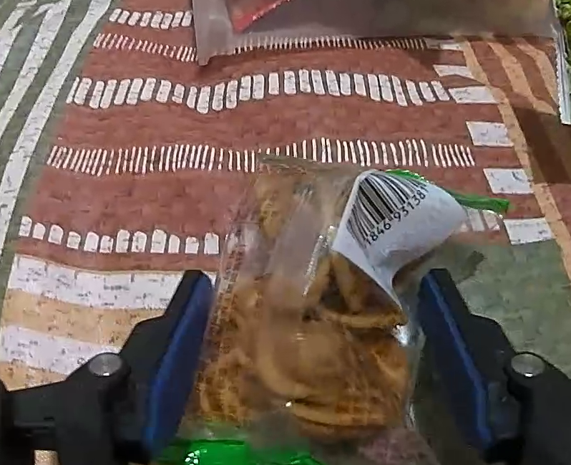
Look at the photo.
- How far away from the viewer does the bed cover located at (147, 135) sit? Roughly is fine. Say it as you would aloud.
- Seventeen centimetres
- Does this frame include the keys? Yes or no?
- No
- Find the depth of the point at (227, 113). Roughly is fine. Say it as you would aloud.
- Eighteen centimetres
